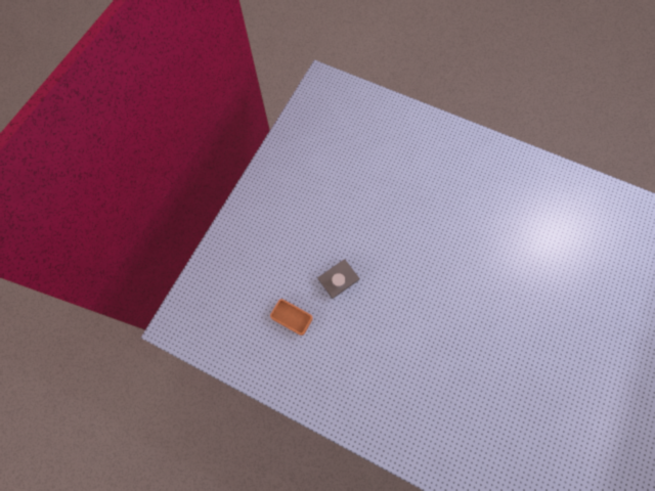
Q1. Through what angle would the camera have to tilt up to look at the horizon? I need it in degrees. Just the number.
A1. 71

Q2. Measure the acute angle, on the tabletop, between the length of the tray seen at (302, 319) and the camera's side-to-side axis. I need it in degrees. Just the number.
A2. 29

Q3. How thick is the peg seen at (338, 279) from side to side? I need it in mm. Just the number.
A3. 26

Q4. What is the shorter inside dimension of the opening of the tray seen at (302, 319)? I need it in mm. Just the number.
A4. 38

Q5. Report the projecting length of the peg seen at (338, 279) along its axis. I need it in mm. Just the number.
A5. 22

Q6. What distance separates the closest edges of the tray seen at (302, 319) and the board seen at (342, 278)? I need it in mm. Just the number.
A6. 55

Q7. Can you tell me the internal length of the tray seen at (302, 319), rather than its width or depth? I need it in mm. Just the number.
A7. 71

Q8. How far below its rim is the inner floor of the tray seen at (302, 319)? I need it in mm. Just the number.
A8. 11

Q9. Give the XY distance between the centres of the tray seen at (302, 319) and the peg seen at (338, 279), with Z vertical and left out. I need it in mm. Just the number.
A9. 118

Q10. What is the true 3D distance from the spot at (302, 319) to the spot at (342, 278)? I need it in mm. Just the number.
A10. 117

